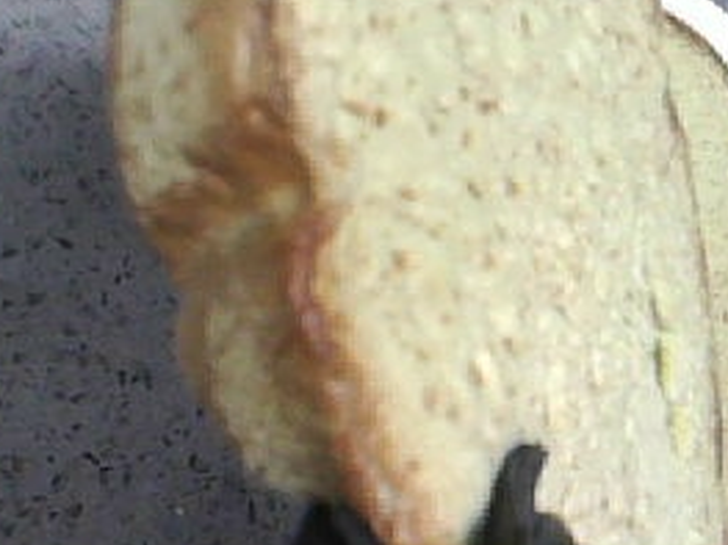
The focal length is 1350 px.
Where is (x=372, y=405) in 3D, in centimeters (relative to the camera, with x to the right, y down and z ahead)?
(0.1, 1.1, 10.9)

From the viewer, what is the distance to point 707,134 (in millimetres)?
329

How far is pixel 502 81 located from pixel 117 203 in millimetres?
157

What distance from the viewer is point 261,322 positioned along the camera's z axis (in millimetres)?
111

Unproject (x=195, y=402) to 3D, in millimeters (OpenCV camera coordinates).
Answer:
(-34, 26, 273)

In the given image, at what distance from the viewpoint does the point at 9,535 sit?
0.812 feet

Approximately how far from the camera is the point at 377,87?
4.56 inches

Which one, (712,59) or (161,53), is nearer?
(161,53)

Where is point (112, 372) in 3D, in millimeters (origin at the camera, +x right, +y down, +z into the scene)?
(-49, 19, 266)

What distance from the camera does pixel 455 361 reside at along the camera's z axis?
0.391 ft

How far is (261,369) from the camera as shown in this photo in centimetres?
11.2

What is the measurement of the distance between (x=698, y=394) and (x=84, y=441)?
13.5 cm

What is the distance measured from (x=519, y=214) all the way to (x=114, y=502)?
15.0 centimetres

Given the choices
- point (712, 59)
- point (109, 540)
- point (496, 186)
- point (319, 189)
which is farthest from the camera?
point (712, 59)

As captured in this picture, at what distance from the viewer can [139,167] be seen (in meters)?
0.117

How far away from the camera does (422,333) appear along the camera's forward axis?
0.116 meters

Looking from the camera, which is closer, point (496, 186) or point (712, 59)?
point (496, 186)

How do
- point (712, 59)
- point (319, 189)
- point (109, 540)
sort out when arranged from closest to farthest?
point (319, 189), point (109, 540), point (712, 59)

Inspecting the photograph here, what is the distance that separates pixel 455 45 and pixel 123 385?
15.6 centimetres

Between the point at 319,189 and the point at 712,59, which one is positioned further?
the point at 712,59

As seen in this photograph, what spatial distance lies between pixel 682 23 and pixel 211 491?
17.7 cm

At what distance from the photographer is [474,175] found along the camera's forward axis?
0.414 ft

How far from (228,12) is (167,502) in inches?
6.77
